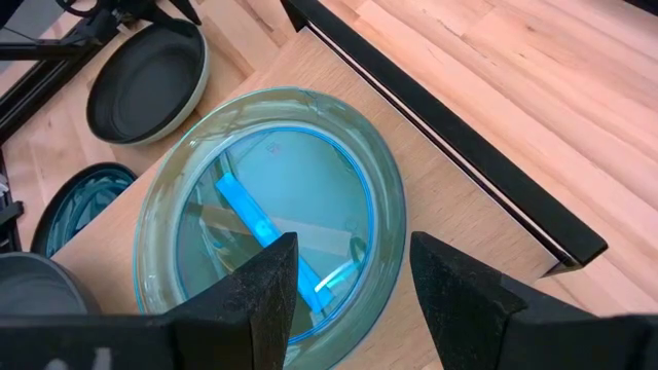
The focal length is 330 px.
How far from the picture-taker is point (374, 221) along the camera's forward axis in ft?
0.52

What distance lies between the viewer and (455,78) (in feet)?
1.09

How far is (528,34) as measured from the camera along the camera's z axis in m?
0.32

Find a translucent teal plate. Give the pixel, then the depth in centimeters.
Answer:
(272, 206), 18.5 centimeters

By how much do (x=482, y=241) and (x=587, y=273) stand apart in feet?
0.54

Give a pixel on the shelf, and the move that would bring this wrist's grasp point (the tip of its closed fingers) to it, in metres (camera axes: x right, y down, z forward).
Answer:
(431,175), offset (0.041, -0.025, 0.055)

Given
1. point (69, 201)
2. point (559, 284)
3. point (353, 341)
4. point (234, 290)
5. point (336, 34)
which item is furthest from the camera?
point (69, 201)

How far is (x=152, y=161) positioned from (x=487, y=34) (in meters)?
0.42

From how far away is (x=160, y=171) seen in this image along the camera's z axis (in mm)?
202

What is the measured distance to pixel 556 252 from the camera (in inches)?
5.32

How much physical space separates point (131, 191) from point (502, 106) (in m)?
0.32

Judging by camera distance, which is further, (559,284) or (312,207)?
(559,284)

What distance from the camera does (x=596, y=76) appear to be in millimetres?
288

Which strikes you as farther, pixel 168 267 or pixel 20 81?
pixel 20 81

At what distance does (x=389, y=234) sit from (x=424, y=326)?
0.139ft

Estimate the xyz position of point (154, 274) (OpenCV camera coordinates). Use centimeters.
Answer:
(-9.6, 4.9, 18.6)

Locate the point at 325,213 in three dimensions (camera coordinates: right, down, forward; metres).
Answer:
(0.000, 0.013, 0.173)

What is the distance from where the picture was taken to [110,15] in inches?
20.80

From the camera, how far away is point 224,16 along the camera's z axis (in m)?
0.48
